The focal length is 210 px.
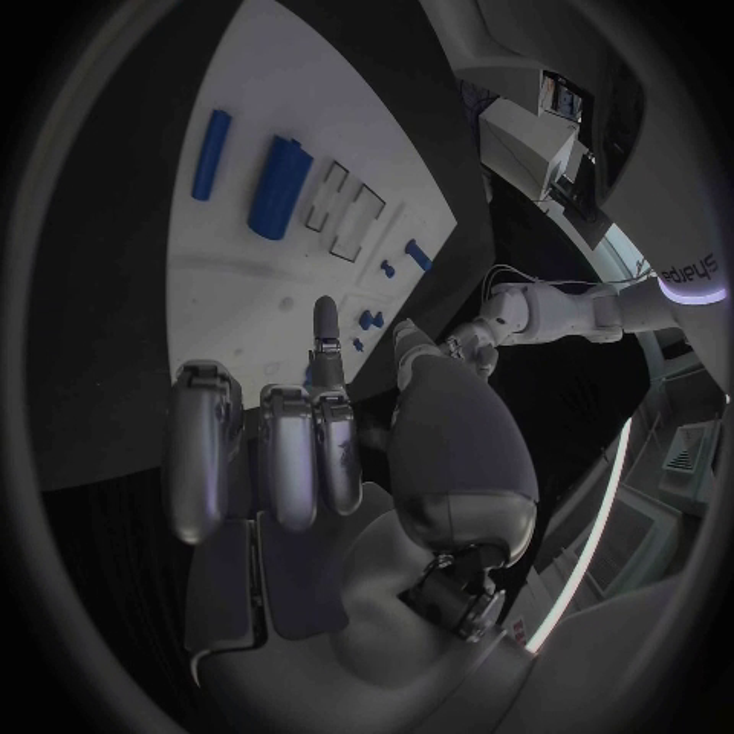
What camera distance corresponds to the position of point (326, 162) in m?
0.148

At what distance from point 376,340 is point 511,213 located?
52.50 inches

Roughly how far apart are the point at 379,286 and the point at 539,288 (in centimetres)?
39.5

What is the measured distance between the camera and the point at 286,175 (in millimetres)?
113

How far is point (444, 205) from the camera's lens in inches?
10.75

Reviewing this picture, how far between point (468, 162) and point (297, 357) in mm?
366

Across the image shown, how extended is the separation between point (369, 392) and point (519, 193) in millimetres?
1439

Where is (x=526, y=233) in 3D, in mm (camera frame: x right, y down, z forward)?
(1054, -684, 959)

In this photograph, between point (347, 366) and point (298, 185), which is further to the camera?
point (347, 366)

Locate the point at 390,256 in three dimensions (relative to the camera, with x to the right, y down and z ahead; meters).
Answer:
(0.041, -0.127, 0.279)

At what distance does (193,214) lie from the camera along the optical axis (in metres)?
0.109

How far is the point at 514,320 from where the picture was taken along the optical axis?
1.205ft

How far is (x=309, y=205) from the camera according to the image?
6.37 inches

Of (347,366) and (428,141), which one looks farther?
(347,366)

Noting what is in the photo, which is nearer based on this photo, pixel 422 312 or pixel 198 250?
pixel 198 250

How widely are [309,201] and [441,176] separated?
0.196 meters

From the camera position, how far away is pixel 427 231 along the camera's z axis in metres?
0.291

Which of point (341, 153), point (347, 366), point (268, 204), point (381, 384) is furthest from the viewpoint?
point (381, 384)

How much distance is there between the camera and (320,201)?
6.36 inches

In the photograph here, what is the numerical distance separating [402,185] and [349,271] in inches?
4.39

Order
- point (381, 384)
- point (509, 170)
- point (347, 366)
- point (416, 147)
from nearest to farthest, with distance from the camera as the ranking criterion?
point (416, 147) → point (347, 366) → point (381, 384) → point (509, 170)

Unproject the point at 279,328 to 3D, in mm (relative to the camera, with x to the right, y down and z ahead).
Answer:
(-101, -37, 235)

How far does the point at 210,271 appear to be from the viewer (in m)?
0.140
